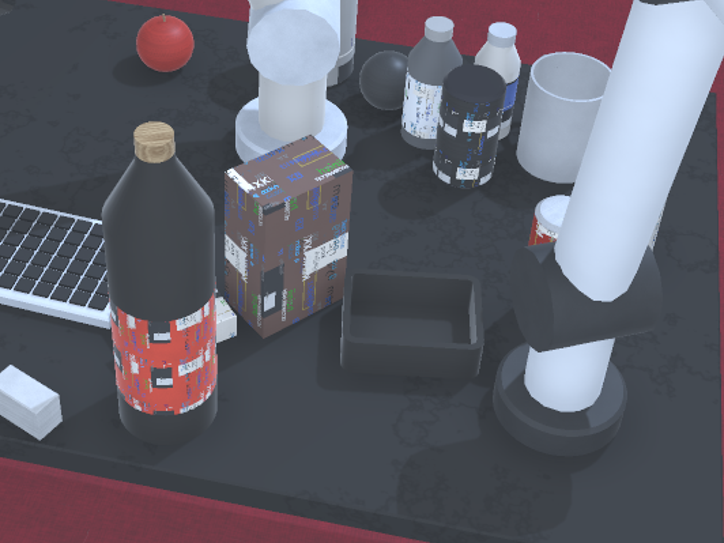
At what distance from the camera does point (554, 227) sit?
48.19 inches

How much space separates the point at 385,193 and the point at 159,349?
42.2 cm

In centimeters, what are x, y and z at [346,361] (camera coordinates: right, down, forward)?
(-1.5, 8.3, 125.3)

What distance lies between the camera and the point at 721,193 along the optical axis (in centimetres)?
257.6

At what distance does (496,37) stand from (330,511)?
0.562 meters

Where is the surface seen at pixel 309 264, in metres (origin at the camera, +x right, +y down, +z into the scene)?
(-0.049, -0.006, 1.260)

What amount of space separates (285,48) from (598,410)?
18.49 inches

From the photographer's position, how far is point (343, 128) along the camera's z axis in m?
1.469

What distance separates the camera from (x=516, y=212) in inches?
56.63

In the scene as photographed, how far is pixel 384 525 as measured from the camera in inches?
45.69

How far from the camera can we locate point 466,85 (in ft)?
4.568

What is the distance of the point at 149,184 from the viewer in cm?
101.1

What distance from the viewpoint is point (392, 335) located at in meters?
1.294
